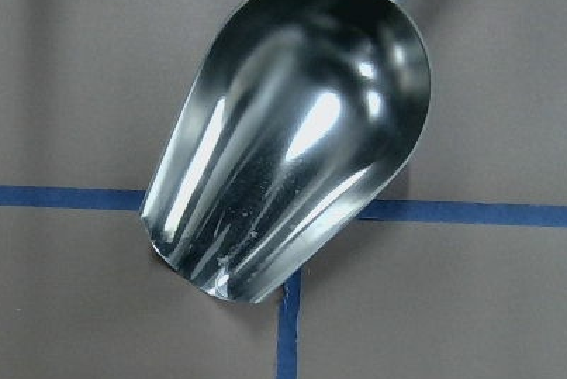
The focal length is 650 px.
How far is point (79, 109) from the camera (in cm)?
32.2
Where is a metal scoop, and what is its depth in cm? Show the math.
Pixel: (289, 130)
Opposite edges: (204, 60), (410, 154)
Size in pixels = √((410 − 204)² + (154 − 60)²) = 226 px
Physical size ≈ 9.7 cm
Depth = focal length × physical size / size in pixels = 650 × 9.7 / 226 = 27.9 cm
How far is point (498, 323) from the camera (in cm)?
30.7
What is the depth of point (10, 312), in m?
0.324
